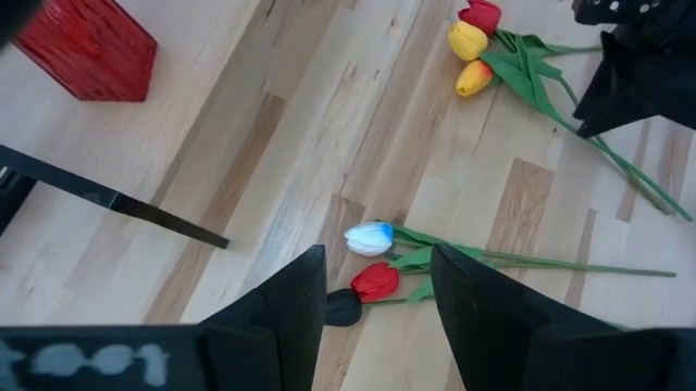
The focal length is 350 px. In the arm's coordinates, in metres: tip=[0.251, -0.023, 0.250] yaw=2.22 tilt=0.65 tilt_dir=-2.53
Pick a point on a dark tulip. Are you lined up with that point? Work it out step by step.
Dark tulip: pixel (344, 305)
Spot straight below the gripper: (355, 293)
Gap right in the image ≈ -0.011 m
Gap up in the image ≈ -0.011 m
Image right, in the arm's axes = (cos(yaw), sin(yaw)) = (cos(2.22), sin(2.22)) = (-0.605, 0.797)
Image up, in the arm's axes = (-sin(yaw), cos(yaw)) = (-0.797, -0.605)
Move = gap right × image right + gap up × image up = -0.011 × (-0.605, 0.797) + (-0.011) × (-0.797, -0.605) = (0.015, -0.002) m
New position = tip + move = (0.251, -0.023) + (0.015, -0.002) = (0.266, -0.025) m
Length of the move = √(0.015² + (-0.002)²) = 0.015 m
Lined up (within 0.02 m)? 0.015 < 0.02, so yes
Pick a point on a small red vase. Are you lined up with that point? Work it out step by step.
Small red vase: pixel (83, 38)
Spot straight below the gripper: (355, 293)
Gap right in the image ≈ -0.169 m
Gap up in the image ≈ 0.141 m
Image right, in the arm's axes = (cos(yaw), sin(yaw)) = (cos(2.22), sin(2.22)) = (-0.605, 0.797)
Image up, in the arm's axes = (-sin(yaw), cos(yaw)) = (-0.797, -0.605)
Move = gap right × image right + gap up × image up = -0.169 × (-0.605, 0.797) + 0.141 × (-0.797, -0.605) = (-0.010, -0.220) m
New position = tip + move = (0.251, -0.023) + (-0.010, -0.220) = (0.241, -0.243) m
Length of the move = √((-0.010)² + (-0.220)²) = 0.220 m
Lined up (within 0.02 m)? 0.220 ≥ 0.02, so no
